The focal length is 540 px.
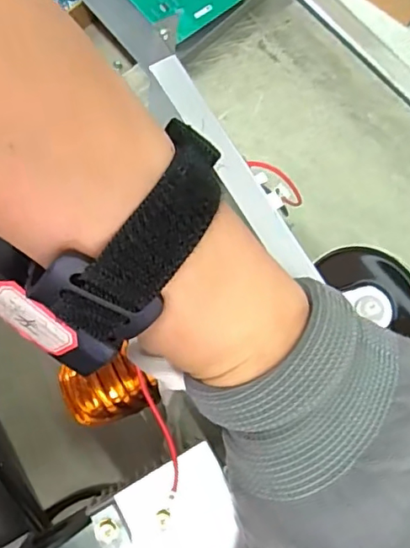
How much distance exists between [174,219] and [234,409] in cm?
6.9

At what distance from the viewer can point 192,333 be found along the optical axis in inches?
6.57

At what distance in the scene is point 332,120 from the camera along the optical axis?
509 millimetres

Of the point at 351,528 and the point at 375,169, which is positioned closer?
the point at 351,528

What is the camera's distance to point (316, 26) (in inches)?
20.82

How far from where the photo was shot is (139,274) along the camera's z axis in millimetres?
153

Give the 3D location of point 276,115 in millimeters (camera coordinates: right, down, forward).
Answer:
(64, -146, 506)

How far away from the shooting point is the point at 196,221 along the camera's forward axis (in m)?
0.161

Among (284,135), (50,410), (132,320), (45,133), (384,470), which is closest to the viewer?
(45,133)

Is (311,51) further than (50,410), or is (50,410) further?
(311,51)

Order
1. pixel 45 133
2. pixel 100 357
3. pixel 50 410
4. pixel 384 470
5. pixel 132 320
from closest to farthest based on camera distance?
pixel 45 133
pixel 132 320
pixel 384 470
pixel 100 357
pixel 50 410

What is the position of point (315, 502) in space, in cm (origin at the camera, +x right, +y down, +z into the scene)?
(3.6, 7.6, 18.5)

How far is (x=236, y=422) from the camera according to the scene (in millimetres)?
186

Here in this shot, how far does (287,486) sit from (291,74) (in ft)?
1.385

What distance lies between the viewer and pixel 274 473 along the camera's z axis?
0.623 feet

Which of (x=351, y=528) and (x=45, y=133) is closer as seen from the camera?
(x=45, y=133)

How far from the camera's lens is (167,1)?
516 mm

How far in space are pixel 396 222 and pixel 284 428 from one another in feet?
1.163

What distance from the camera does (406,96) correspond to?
20.42 inches

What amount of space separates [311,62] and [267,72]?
4.3 cm

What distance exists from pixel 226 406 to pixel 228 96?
38.3cm

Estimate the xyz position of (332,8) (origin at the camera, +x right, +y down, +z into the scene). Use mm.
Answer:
(121, -257, 532)

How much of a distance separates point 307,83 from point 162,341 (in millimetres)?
416
